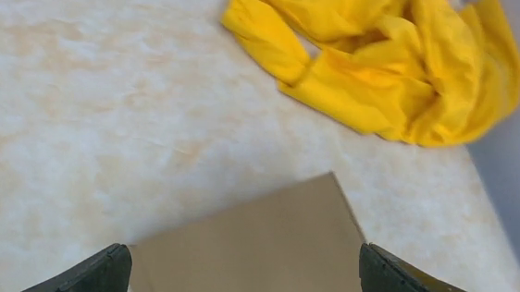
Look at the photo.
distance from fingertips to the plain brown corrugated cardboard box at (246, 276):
25.2 cm
